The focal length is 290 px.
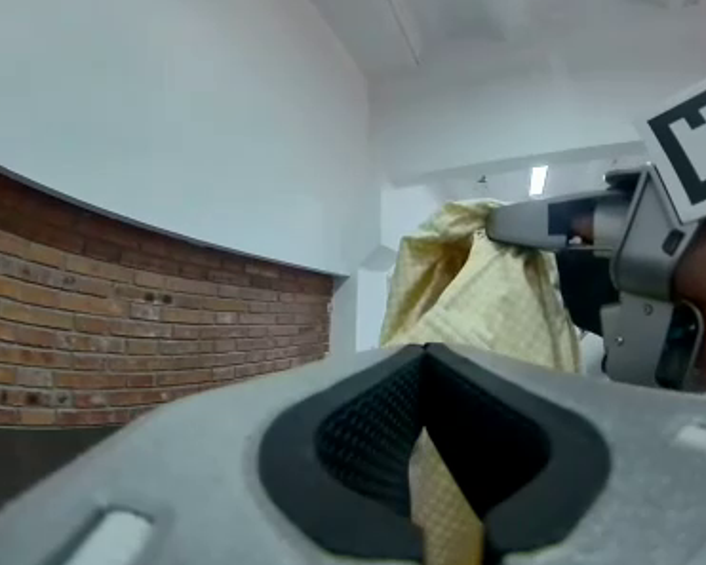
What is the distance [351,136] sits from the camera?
6.274ft

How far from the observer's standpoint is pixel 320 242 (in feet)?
5.586

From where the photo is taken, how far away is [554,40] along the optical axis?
1.281 m

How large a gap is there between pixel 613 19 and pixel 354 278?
2.887m

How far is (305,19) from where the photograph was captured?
135.0cm

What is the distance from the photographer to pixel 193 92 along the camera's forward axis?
0.936m

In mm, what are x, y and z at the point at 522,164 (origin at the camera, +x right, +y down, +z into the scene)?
(1136, -774, 1594)

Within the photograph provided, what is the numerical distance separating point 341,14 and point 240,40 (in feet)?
3.055

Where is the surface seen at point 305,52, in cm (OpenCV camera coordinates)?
(-36.4, -134.5, 140.5)

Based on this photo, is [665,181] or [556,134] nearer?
[665,181]

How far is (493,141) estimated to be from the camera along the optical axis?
62.15 inches

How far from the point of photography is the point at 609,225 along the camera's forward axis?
11.0cm

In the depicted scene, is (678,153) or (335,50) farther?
(335,50)

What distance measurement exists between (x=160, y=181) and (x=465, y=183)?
3.838m

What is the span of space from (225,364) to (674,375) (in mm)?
1473

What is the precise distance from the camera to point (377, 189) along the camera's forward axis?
1872 mm

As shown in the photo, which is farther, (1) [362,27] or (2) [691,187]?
(1) [362,27]

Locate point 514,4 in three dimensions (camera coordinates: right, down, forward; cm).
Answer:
(108.5, -199.7, 122.1)

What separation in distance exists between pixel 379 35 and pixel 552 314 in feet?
7.590

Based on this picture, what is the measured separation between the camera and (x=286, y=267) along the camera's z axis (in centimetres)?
163.8

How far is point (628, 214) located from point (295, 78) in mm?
1769
